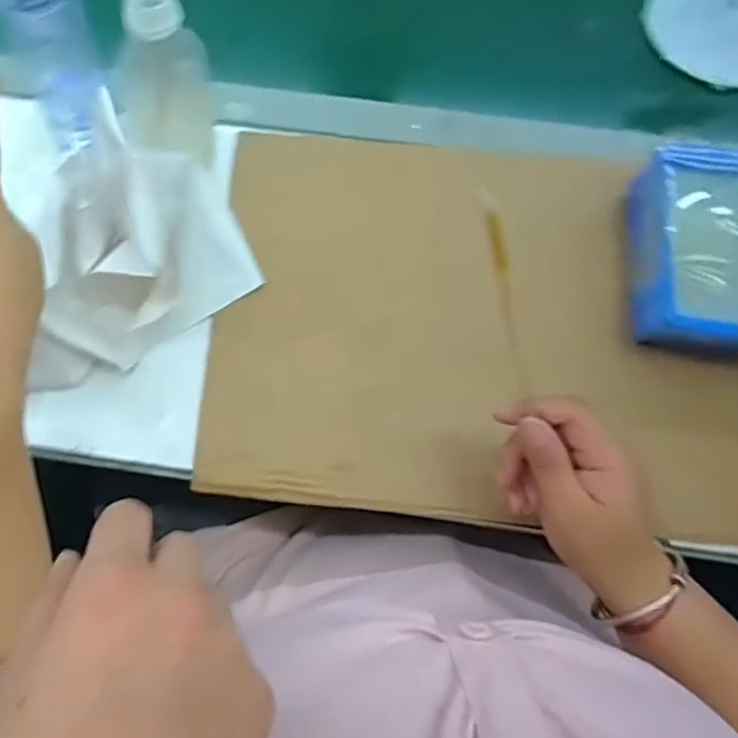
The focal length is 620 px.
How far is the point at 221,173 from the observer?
474mm

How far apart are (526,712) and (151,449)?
0.275 metres

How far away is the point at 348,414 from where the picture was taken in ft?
1.579

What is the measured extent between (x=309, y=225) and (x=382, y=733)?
0.340 meters

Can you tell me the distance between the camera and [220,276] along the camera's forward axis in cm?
45.2

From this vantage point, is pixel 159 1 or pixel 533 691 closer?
pixel 533 691

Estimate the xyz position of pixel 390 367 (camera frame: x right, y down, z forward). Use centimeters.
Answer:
(0.9, -0.2, 47.8)

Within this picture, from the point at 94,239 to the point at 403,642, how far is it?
314 mm

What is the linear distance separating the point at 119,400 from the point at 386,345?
0.203 metres

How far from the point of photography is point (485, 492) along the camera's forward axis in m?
0.452

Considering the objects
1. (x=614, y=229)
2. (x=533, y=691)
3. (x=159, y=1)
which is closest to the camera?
(x=533, y=691)

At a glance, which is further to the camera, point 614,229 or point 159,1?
point 614,229

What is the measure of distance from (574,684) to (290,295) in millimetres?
311

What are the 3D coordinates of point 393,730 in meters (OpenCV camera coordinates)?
(0.005, 0.145, 0.260)

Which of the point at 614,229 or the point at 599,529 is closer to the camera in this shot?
the point at 599,529

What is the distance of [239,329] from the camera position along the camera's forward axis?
479mm

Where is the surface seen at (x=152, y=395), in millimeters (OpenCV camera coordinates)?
(-162, 18, 429)

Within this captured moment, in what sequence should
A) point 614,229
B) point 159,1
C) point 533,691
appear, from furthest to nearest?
1. point 614,229
2. point 159,1
3. point 533,691

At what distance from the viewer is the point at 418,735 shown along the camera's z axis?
0.259 m

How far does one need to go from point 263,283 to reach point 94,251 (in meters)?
0.131

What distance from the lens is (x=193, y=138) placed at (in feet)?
1.458

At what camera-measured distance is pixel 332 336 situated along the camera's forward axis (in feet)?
1.589

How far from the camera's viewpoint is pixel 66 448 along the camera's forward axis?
40.6cm
